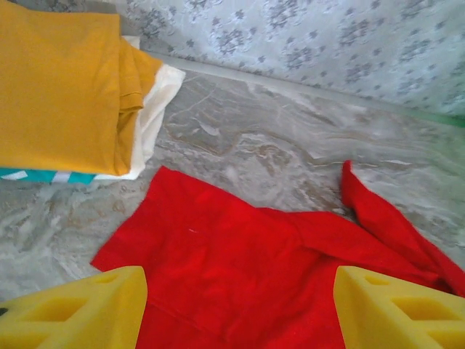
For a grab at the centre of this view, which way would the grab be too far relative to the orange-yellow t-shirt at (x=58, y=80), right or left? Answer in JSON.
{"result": "right"}

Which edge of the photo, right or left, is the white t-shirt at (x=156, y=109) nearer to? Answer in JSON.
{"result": "left"}

